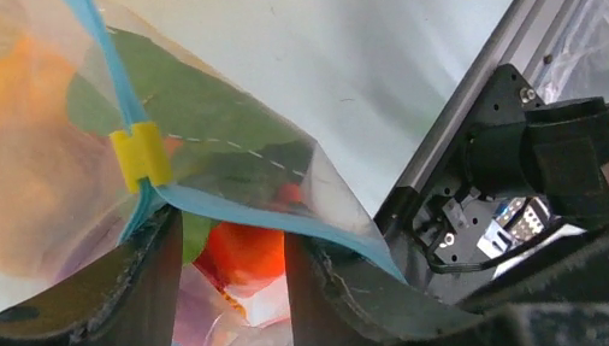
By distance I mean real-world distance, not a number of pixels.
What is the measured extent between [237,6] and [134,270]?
1.072 feet

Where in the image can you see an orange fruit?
[22,86]

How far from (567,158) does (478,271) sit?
0.139 meters

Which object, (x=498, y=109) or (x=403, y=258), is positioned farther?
(x=498, y=109)

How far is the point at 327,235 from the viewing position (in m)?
0.114

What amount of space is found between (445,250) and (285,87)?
0.194 meters

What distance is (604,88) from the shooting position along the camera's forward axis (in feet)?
1.935

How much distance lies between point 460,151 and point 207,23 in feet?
0.803

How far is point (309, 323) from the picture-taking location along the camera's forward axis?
0.099 meters

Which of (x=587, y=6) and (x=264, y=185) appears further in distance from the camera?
(x=587, y=6)

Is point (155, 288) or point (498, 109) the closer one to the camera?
point (155, 288)

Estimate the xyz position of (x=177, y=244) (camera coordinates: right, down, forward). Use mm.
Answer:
(-35, 20, 141)

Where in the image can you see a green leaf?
[184,103]

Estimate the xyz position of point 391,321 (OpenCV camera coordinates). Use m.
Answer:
(0.011, 0.019, 0.071)

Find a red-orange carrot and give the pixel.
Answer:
[247, 256]

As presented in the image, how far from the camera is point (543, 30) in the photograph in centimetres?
54.8

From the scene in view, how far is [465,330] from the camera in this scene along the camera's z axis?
0.140 feet

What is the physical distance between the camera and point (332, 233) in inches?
4.53

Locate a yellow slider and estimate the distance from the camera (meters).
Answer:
(139,158), 0.116 meters

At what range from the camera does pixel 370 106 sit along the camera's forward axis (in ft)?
1.443

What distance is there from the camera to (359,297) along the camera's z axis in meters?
0.083
